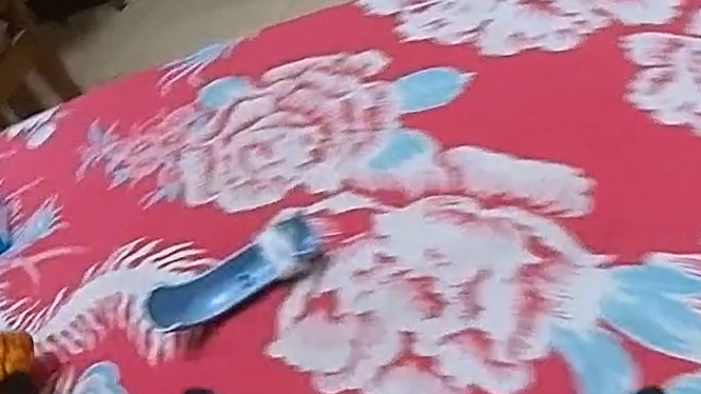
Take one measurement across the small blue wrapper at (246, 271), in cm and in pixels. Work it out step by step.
Real size ≈ 7.4 cm
Edges: (152, 326), (317, 231)
Apparent size = √((317 − 152)² + (326 − 231)²) = 190 px
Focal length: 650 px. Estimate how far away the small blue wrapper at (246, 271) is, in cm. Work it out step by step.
Depth = focal length × real size / apparent size = 650 × 7.4 / 190 = 25.3 cm
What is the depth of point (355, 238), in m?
0.256
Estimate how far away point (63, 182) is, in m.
0.347
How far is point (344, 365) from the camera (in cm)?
22.0
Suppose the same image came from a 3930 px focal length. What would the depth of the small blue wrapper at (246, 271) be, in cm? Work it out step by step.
Depth = focal length × real size / apparent size = 3930 × 7.4 / 190 = 153.1 cm
